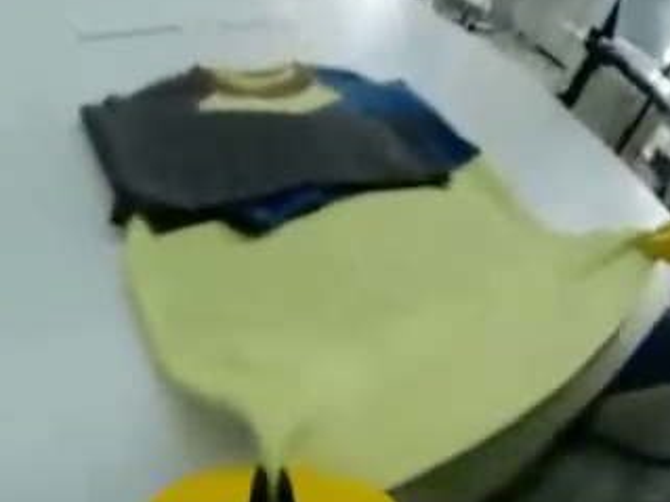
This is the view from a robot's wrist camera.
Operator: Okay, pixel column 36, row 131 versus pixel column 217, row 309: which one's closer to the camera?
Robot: pixel column 217, row 309
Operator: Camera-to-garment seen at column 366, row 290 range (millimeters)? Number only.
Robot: 276
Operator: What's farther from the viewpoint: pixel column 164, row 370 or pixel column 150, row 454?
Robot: pixel column 164, row 370
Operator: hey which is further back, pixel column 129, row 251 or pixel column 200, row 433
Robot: pixel column 129, row 251
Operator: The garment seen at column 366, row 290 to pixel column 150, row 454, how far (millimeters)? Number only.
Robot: 158
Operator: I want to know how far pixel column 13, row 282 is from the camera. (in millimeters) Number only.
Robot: 212
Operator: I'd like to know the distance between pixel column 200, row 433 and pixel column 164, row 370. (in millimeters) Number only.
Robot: 39
